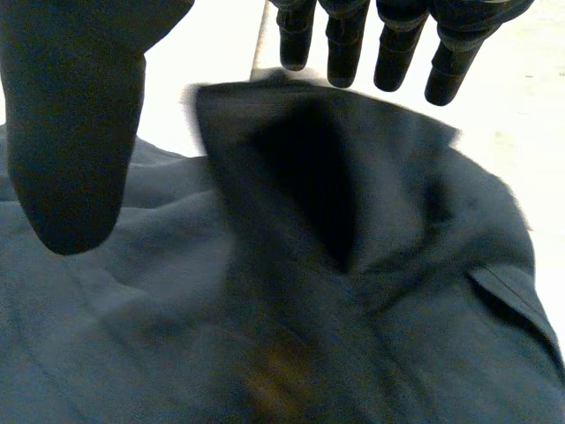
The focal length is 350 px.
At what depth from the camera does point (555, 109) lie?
0.47 meters

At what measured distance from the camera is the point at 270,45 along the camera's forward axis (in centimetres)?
80.7

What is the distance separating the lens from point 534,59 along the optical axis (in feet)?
1.58

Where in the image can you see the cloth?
(370, 292)

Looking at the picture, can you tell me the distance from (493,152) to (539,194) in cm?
8.8

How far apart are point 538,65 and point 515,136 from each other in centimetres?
9.8

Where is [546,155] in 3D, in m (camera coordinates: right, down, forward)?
(0.376, -0.075, 0.485)

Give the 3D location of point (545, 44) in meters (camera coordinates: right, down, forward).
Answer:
(0.365, -0.226, 0.474)

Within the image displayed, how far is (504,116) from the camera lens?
0.52 m

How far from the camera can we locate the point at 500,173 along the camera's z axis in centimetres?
52.6

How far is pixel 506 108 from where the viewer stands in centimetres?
51.2

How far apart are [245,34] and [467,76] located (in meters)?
0.52

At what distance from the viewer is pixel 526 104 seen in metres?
0.49

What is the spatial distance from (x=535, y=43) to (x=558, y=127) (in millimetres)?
122

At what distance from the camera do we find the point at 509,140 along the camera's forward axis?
20.19 inches
